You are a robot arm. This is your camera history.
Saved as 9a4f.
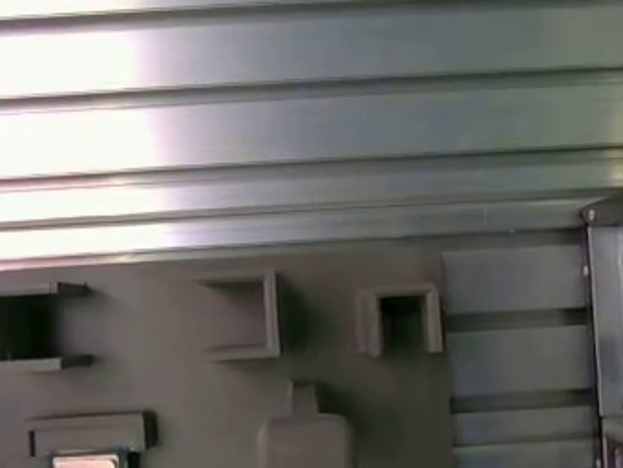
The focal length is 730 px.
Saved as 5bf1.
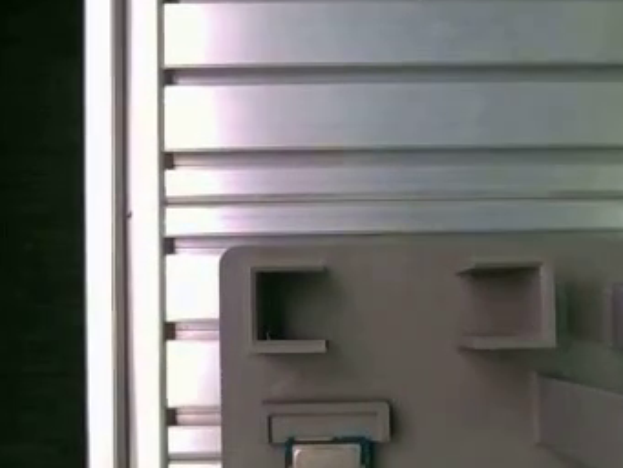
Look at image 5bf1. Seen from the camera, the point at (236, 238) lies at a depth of 344 mm.
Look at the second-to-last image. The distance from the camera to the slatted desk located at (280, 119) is 367 mm.
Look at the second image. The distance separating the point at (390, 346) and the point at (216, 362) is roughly 81 mm.
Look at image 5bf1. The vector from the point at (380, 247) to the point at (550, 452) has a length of 122 mm.
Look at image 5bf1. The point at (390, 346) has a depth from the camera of 330 mm.
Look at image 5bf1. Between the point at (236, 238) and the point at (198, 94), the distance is 71 mm.
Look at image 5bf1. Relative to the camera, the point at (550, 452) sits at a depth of 324 mm.
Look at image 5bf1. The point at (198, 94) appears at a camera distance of 350 mm.
